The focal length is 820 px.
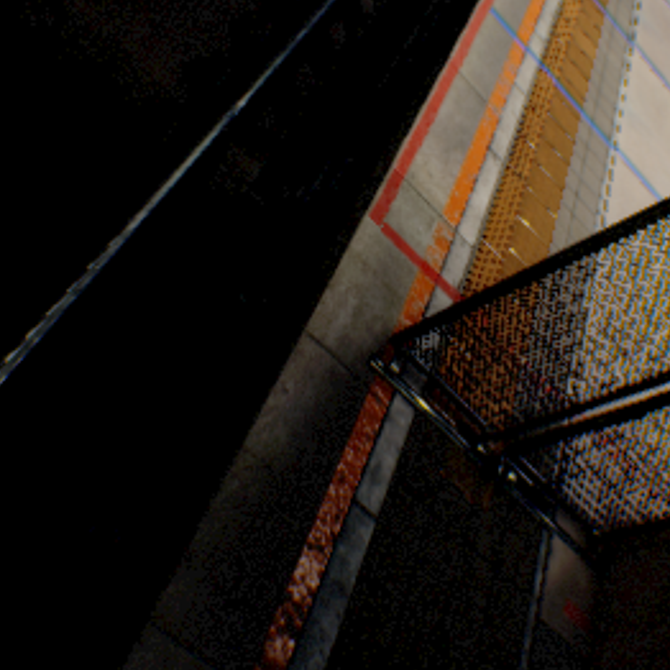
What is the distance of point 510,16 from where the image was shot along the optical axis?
30.9 ft

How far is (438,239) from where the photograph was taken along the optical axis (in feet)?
22.6

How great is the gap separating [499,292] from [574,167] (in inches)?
176

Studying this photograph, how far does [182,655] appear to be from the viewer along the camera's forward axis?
435cm

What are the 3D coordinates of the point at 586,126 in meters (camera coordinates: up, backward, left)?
(2.59, -9.64, -3.13)

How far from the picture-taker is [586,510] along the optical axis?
684 cm

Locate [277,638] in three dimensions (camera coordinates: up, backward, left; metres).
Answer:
(-1.56, -4.72, 0.28)

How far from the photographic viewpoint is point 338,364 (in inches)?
223

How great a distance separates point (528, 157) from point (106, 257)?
466cm

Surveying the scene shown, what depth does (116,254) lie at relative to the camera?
584 centimetres

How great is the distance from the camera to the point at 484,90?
27.3ft

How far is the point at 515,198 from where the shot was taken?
7897 mm

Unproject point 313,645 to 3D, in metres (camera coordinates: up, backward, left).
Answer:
(-1.64, -4.83, 0.09)

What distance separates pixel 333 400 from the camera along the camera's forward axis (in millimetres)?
5520
